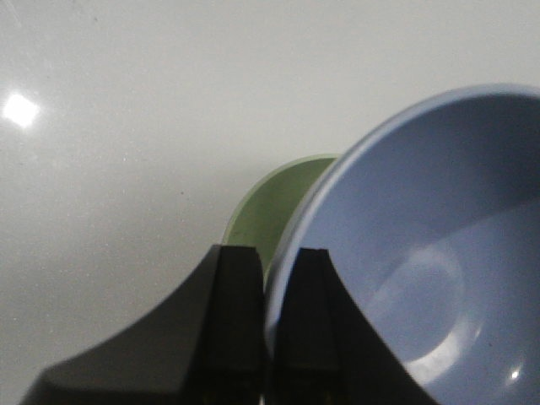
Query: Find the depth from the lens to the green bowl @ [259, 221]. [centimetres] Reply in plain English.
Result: The estimated depth of the green bowl @ [259, 221] from the camera is 23.5 centimetres.
